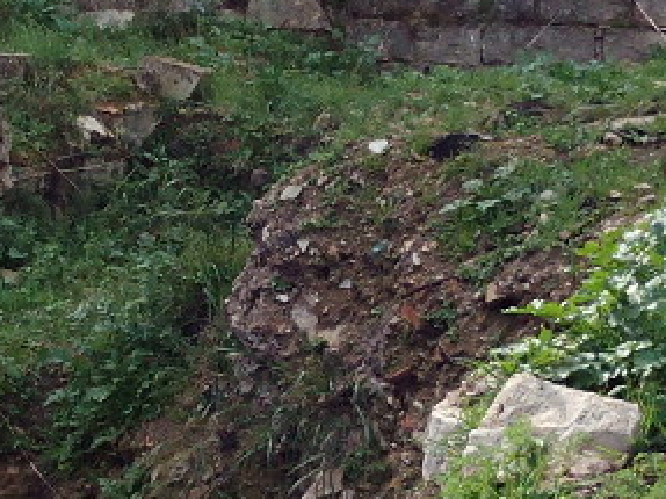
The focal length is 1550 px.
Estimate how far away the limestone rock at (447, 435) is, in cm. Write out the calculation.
Opposite edges: (459, 388), (426, 481)
Actual span ≈ 28.2 cm
Span in pixels = √((459 − 426)² + (481 − 388)²) = 99 px
Depth = focal length × actual span ÷ span in pixels = 1550 × 28.2 ÷ 99 = 441.5 cm
